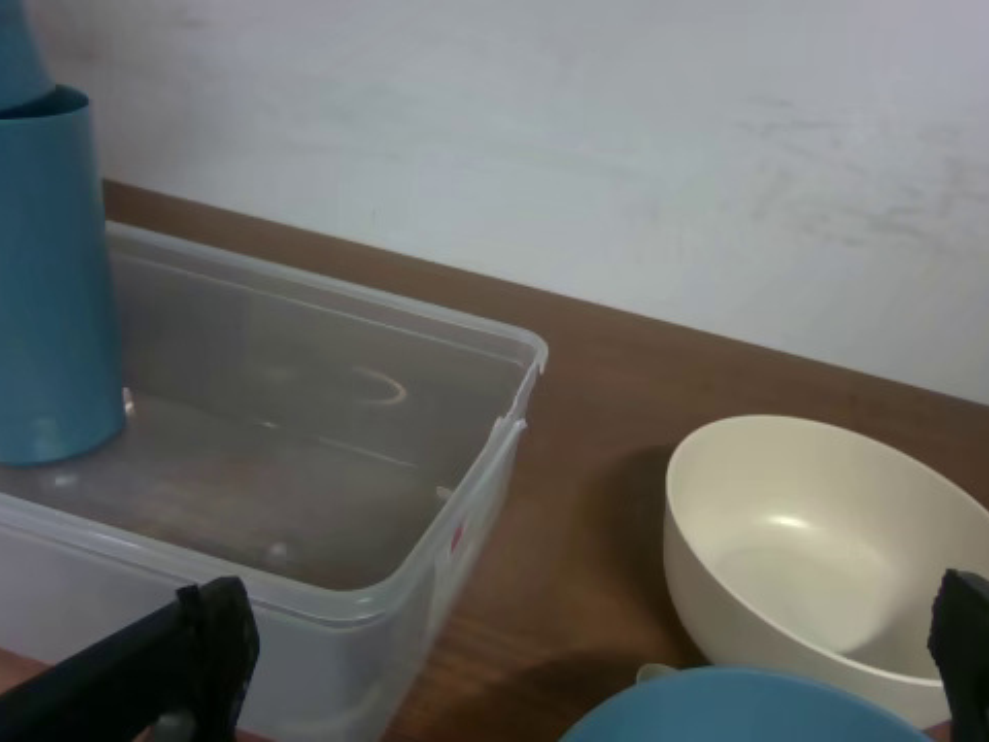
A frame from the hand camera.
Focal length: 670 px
Is the blue cup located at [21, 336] lost if only the right half of the frame is kept?
yes
Does dragging the blue cup leftward take it away from the middle of the image?
yes
Nudging the container located at [301, 473] so it sits nearer the image's vertical centre line means moving it which way, right or left?
right
